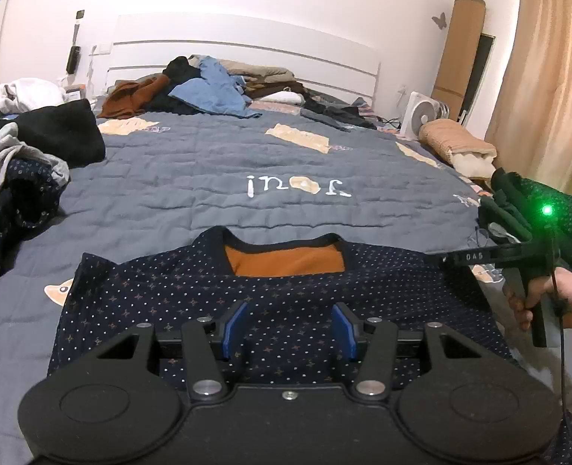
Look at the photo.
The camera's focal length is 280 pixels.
Estimate how far from the lens point column 321, row 209 is.
A. 28.8 cm B. 66.1 cm C. 43.6 cm D. 100.1 cm
-> C
Is the separation between point column 369, row 46 and the camera under 280 cm?
A. No B. Yes
-> B
Which of the two, point column 349, row 180 or point column 325, row 297, is further from the camera?
A. point column 349, row 180 B. point column 325, row 297
-> A
Which of point column 475, row 318 and point column 295, row 331 is at the greater distance from the camera?
A. point column 475, row 318 B. point column 295, row 331
-> A
Measure how far point column 475, row 318 and point column 325, row 297 are from each other.
A. 31.0 cm B. 18.5 cm
-> B
Work out how far point column 135, row 375 is from the camera's viewpoint.
A. 5.9 cm B. 9.8 cm C. 16.3 cm D. 27.2 cm
-> A
